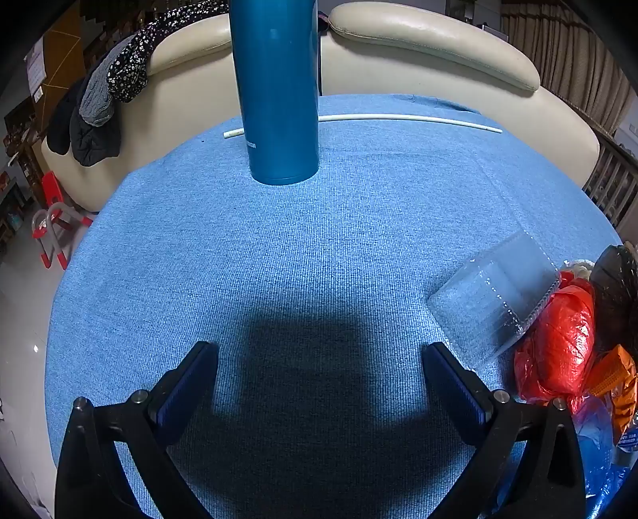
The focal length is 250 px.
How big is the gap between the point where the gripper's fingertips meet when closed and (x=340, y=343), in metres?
0.021

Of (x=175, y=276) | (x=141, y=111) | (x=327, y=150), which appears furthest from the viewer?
(x=141, y=111)

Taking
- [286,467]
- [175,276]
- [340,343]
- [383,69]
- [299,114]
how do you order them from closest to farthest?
[286,467]
[340,343]
[175,276]
[299,114]
[383,69]

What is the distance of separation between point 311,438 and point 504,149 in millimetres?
477

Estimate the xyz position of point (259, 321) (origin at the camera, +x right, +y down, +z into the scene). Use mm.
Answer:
(-29, 24, 120)

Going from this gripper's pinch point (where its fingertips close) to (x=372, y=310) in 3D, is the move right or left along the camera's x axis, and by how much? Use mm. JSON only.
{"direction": "right", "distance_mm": 28}

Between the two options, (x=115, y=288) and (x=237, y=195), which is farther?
(x=237, y=195)

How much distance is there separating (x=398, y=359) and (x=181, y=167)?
0.886ft

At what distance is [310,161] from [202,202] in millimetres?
96

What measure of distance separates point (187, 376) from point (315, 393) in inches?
2.15

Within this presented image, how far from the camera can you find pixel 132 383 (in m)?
0.095

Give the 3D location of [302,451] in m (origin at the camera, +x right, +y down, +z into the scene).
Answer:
(-0.007, 0.074, 0.083)

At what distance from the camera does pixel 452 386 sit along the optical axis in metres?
0.077

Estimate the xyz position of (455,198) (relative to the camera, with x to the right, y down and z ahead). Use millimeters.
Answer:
(121, -67, 184)

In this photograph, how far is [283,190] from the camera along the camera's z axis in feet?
0.607

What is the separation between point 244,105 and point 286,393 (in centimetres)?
19.4

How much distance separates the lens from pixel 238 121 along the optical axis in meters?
0.298

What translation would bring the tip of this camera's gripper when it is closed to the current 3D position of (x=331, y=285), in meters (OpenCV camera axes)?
(0.008, -0.028, 0.002)

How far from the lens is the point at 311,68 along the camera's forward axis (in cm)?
13.5

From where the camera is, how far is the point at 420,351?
10.9 cm

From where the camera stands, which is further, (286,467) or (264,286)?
(264,286)

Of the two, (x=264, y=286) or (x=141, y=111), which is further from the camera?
(x=141, y=111)

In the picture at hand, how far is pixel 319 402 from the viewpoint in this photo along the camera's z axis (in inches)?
3.81

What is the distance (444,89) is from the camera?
381 millimetres

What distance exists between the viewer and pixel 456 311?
117 millimetres

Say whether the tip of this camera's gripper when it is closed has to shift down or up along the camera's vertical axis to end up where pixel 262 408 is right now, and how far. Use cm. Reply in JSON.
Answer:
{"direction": "down", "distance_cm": 2.4}

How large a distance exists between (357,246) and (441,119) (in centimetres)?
34.9
